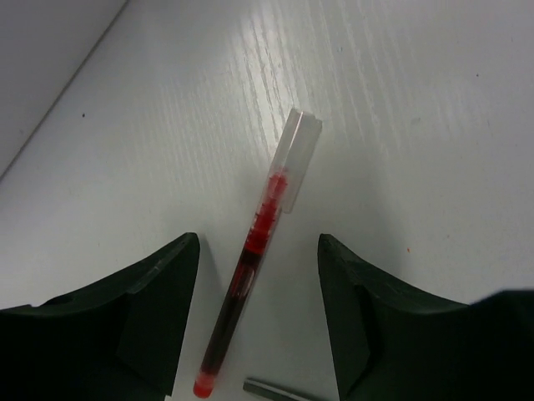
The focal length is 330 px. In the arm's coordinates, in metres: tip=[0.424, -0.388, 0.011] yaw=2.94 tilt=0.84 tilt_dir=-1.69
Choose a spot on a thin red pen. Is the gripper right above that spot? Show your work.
Thin red pen: at (301, 133)
Spot straight below the gripper: (256, 240)
Gap right in the picture ≈ 0.021 m
Gap up in the picture ≈ 0.048 m
Picture right, in the arm's axes = (cos(yaw), sin(yaw)) = (cos(2.94), sin(2.94)) = (-0.980, 0.200)
Picture up, in the arm's axes = (-sin(yaw), cos(yaw)) = (-0.200, -0.980)
Move = gap right * picture right + gap up * picture up = 0.021 * (-0.980, 0.200) + 0.048 * (-0.200, -0.980) = (-0.030, -0.043) m
Target = tip + move = (0.424, -0.388) + (-0.030, -0.043) = (0.394, -0.431) m
Length of the move = sqrt((-0.030)^2 + (-0.043)^2) = 0.052 m
Lined up (within 0.02 m)? 0.052 >= 0.02, so no
